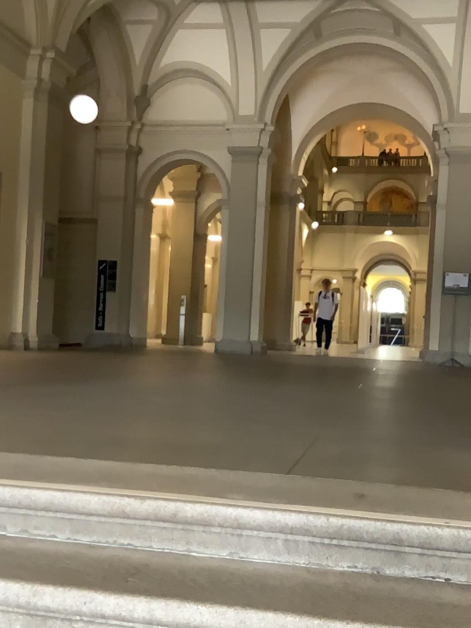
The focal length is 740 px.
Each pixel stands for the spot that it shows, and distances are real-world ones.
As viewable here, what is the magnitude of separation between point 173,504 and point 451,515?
2.42 ft

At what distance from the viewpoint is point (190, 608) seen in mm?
1645

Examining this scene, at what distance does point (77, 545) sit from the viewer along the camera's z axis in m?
1.93

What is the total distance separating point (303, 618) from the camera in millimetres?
1594

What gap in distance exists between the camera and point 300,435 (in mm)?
3150

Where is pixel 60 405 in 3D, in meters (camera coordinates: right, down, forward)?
(-0.91, 0.47, 3.84)

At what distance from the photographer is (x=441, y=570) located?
1815 millimetres

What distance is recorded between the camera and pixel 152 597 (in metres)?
1.67

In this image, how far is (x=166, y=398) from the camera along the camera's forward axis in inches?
170

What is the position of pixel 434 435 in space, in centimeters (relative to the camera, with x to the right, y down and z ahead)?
(89, 55, 326)

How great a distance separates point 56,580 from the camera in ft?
5.68

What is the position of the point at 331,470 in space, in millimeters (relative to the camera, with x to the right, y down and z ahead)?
(321, 524, 2447)

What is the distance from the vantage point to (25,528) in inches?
80.9
